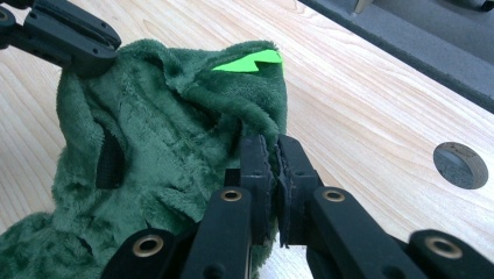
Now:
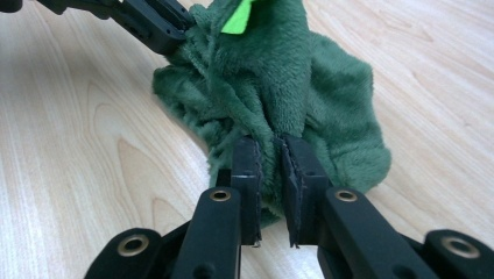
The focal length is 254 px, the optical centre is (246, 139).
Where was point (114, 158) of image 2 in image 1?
out of view
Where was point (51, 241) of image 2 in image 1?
out of view
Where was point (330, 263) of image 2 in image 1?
on the gripper
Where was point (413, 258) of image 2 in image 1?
on the gripper
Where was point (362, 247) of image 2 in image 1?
on the gripper
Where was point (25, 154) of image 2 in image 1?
out of view
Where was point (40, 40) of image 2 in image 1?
out of view
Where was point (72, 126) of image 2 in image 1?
out of view
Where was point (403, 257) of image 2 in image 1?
on the gripper
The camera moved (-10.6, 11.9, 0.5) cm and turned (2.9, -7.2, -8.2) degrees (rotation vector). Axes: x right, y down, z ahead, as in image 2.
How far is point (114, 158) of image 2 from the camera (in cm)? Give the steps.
In image 1: out of view, so can't triangulate
Depth by eye ≈ 17.9 cm
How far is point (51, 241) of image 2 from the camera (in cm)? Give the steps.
In image 1: out of view, so can't triangulate
Depth by eye ≈ 15.0 cm
